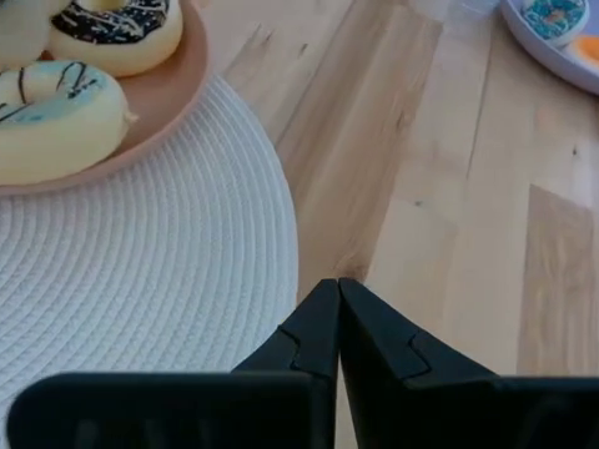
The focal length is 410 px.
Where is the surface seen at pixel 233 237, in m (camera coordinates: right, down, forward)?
(-0.034, 0.007, 0.208)

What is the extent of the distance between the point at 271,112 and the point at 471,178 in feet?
0.447

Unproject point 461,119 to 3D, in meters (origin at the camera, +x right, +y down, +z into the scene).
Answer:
(0.116, -0.076, 0.289)

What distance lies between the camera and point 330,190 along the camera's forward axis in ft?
0.777

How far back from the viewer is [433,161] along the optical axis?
10.37 inches

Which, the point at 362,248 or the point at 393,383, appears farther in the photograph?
the point at 362,248

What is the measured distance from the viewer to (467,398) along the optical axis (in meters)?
0.039

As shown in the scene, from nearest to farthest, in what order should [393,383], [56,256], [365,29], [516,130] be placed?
[393,383], [56,256], [516,130], [365,29]

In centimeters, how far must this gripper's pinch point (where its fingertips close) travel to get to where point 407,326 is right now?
3.5

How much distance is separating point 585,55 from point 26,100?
1.281 feet

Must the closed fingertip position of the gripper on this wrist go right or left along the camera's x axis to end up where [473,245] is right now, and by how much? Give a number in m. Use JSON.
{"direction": "right", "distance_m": 0.091}

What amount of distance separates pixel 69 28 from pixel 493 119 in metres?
0.278

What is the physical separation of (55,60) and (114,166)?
66mm

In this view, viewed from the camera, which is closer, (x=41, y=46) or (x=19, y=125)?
(x=19, y=125)

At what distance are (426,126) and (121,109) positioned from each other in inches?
7.61

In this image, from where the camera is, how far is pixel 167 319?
0.182 m

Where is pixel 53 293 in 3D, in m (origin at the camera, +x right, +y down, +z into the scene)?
(-0.109, 0.031, 0.178)

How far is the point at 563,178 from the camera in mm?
277

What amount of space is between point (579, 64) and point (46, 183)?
37.3cm

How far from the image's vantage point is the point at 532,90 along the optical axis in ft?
1.055

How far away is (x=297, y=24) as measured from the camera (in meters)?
0.309

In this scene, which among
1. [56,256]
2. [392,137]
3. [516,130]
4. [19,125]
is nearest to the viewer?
[19,125]

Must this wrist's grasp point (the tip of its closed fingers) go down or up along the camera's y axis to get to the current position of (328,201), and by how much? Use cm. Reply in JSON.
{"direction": "up", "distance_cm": 3.4}

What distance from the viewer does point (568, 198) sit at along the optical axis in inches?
10.57

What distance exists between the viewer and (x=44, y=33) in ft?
0.695

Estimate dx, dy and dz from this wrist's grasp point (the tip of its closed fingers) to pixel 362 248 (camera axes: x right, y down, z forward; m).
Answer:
(0.023, -0.007, 0.112)
